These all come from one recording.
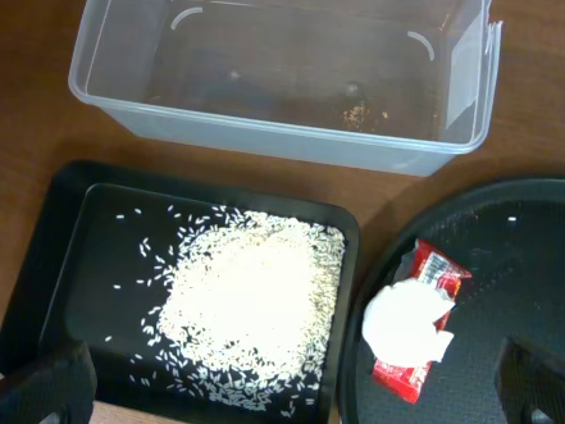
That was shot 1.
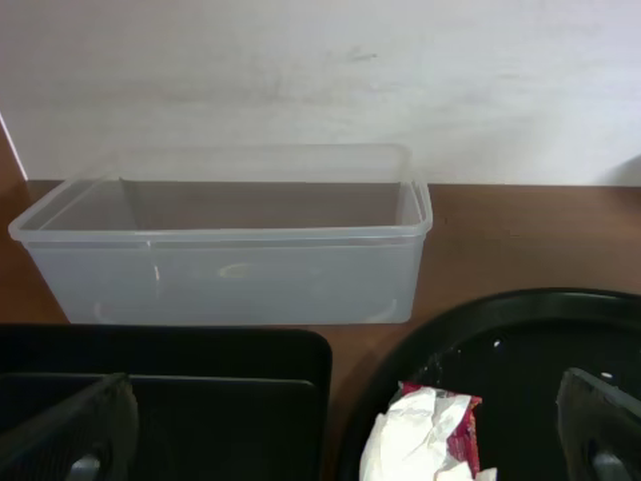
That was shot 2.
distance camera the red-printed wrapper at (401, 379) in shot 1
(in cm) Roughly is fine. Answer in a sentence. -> Relative to the camera, the red-printed wrapper at (401, 379) in shot 1 sits at a depth of 34 cm.
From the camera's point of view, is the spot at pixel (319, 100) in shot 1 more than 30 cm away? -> yes
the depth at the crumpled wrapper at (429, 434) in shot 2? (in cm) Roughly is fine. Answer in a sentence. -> The z-distance from the camera to the crumpled wrapper at (429, 434) in shot 2 is 22 cm.
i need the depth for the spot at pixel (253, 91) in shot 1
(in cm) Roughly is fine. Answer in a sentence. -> The spot at pixel (253, 91) in shot 1 lies at roughly 42 cm from the camera.
